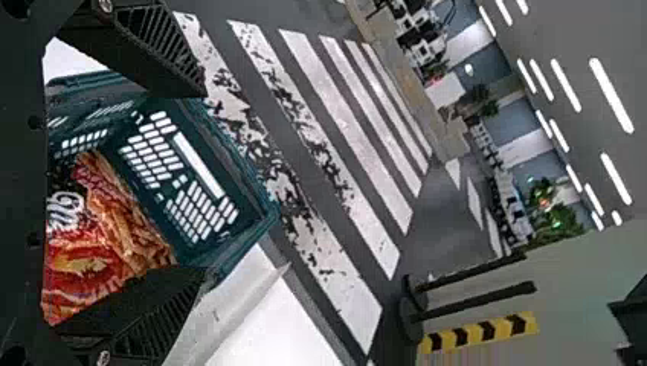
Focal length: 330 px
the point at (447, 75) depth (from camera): 309 inches.
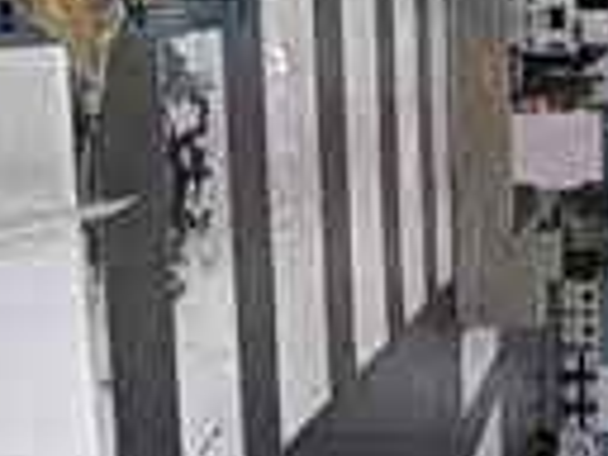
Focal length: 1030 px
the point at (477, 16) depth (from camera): 278 inches.
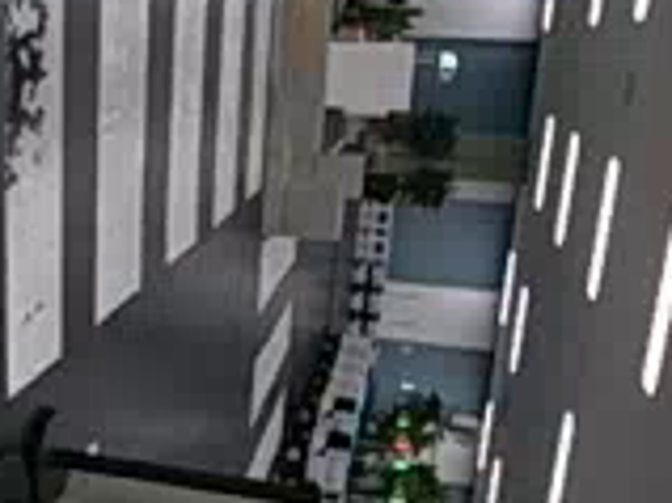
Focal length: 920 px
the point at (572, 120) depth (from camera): 435 inches.
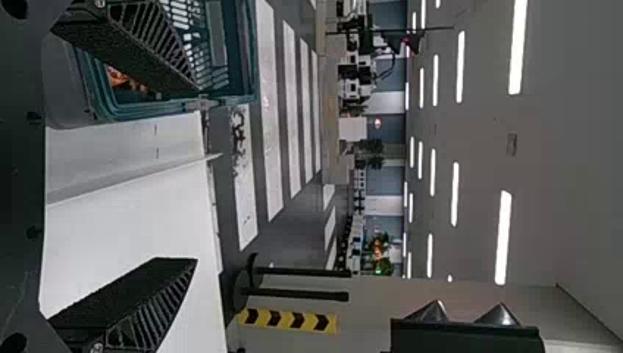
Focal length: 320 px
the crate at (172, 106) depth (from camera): 11 inches.
